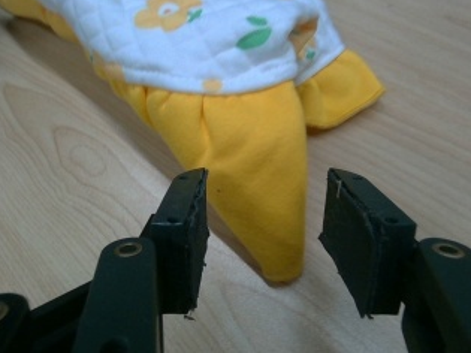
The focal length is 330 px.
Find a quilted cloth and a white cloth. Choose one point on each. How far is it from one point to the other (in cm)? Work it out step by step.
Quilted cloth: at (231, 68), depth ~ 13.2 cm
White cloth: at (189, 42), depth ~ 13.7 cm
Gap in the image plane ~ 2.2 cm
Depth gap = 13.7 - 13.2 = 0.5 cm
Total distance = sqrt(gap in the image plane**2 + depth gap**2) = sqrt(2.2**2 + 0.5**2) = 2.3 cm
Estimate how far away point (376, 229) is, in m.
0.072
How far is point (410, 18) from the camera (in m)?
0.215
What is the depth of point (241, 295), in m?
0.125
